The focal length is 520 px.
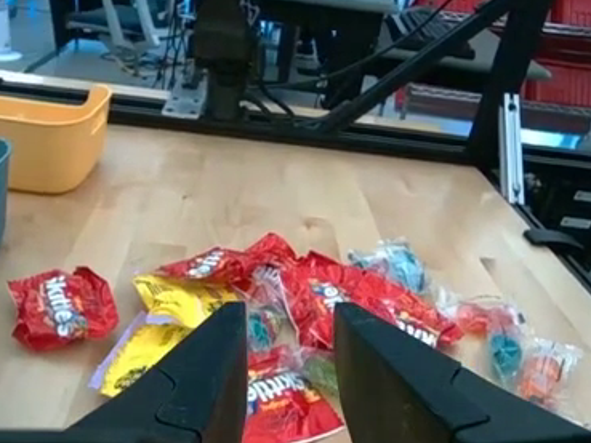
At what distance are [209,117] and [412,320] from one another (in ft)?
1.433

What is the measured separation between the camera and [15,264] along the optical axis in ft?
1.283

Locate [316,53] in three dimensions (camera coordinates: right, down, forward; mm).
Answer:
(43, -370, 1159)

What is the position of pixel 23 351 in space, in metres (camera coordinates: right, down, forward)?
(-0.175, 0.083, 0.317)

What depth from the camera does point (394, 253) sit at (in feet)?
1.511

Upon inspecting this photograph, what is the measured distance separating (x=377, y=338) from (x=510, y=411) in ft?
0.087

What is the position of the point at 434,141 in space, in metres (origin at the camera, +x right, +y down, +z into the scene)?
(0.199, -0.115, 0.772)

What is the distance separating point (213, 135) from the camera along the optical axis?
70.2 centimetres

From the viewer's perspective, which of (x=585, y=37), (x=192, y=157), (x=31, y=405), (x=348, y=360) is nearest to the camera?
(x=348, y=360)

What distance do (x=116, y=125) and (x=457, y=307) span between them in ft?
1.599

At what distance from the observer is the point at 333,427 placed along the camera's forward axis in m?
0.309

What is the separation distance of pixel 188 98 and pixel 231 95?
0.092m

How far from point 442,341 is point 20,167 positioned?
39.8 cm

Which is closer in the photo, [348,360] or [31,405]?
[348,360]

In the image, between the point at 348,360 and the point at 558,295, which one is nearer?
the point at 348,360

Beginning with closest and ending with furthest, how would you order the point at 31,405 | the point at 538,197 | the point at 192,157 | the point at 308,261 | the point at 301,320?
the point at 31,405 < the point at 301,320 < the point at 308,261 < the point at 192,157 < the point at 538,197

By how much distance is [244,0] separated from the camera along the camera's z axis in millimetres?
624

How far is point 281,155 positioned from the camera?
0.678m

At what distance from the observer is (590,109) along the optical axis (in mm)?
3056

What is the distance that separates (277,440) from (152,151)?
427 millimetres

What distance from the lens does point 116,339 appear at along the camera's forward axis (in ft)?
1.119

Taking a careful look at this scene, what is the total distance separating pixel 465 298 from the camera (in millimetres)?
452

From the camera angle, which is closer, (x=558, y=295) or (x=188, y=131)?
(x=558, y=295)
